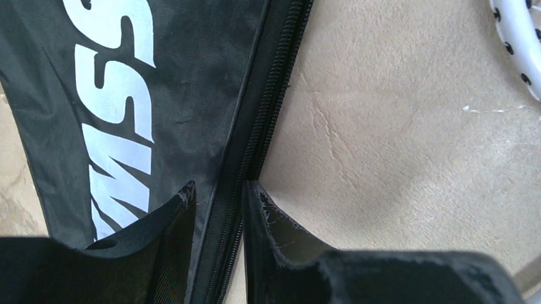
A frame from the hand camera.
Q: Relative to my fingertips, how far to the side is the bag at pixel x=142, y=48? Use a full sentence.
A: The horizontal offset in the image from the tool tip to the bag at pixel x=142, y=48 is 4.2 centimeters left.
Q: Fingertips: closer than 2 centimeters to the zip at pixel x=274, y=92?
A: no
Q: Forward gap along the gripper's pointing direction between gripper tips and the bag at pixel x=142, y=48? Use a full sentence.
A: In the pointing direction, the distance still to close between the jaws and the bag at pixel x=142, y=48 is 5.4 centimeters.
